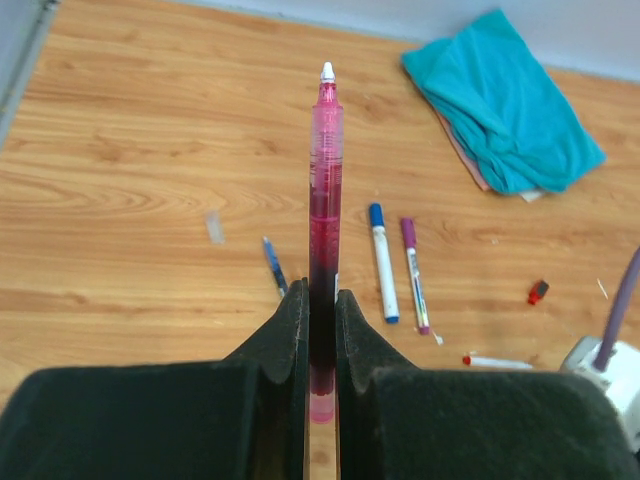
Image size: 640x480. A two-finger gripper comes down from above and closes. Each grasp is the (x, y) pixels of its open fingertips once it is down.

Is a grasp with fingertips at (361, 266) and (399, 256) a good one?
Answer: Yes

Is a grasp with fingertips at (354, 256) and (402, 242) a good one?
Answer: Yes

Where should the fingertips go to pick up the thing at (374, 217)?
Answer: [[366, 262], [395, 261]]

